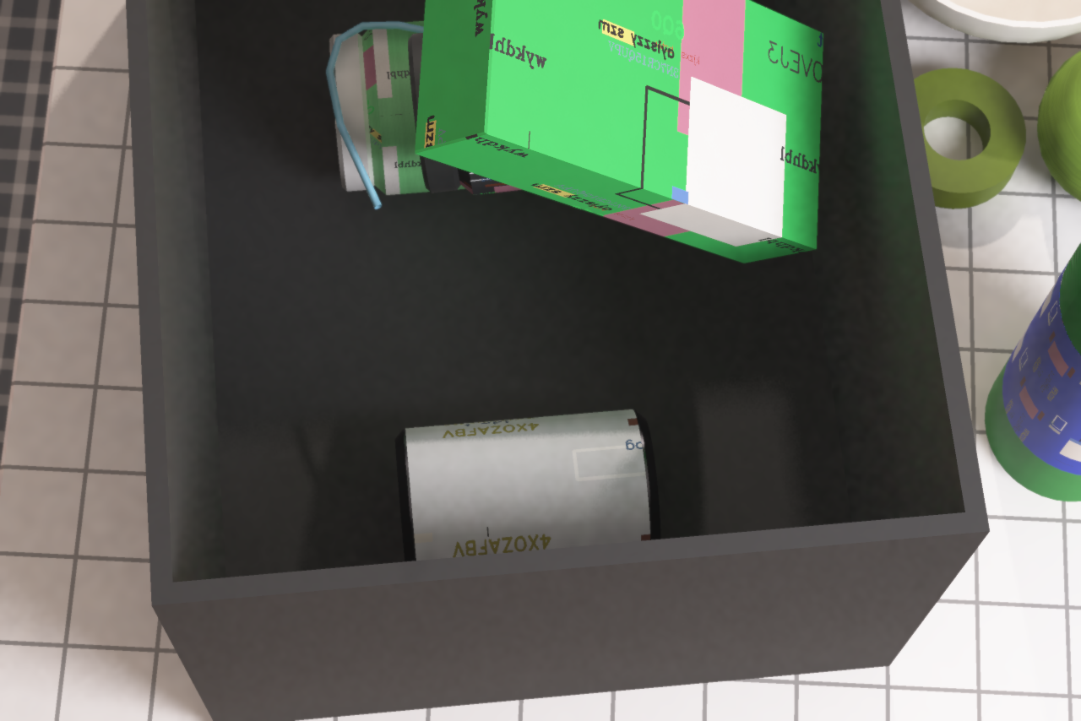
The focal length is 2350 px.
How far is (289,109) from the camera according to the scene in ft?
3.722

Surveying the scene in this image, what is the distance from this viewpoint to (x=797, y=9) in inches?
43.29

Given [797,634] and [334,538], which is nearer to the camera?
[797,634]

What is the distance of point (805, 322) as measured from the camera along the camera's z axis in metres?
1.103

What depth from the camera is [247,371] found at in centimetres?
108.8

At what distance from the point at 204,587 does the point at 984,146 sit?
1.601 feet

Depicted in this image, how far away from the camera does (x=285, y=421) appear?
1.080 m

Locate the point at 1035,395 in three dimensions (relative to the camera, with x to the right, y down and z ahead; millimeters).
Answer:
(212, 15, 1006)

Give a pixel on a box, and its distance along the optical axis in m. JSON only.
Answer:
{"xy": [635, 112], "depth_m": 0.876}

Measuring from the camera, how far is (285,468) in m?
1.072

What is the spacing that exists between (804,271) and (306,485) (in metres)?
0.255

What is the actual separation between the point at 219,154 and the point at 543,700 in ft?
1.001

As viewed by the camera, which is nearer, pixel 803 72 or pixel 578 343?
pixel 803 72

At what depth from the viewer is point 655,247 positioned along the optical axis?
1.115m

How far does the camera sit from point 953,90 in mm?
1129

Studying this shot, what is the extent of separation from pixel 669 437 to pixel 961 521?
25.5 cm

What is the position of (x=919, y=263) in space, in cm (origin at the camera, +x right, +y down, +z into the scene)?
(14.3, -3.7, 88.8)

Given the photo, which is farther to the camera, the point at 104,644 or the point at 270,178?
the point at 270,178
